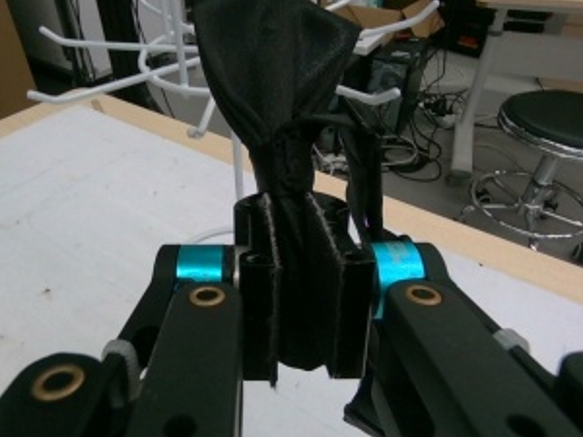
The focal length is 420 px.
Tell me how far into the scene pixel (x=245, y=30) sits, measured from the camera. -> 9.2 centimeters
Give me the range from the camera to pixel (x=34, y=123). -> 58.1 centimeters
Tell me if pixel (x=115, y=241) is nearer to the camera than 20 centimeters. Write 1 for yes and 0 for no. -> 0
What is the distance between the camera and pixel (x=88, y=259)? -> 37.6 centimeters
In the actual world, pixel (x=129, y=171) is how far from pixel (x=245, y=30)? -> 43.6 centimeters
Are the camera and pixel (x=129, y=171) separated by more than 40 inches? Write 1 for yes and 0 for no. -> 0
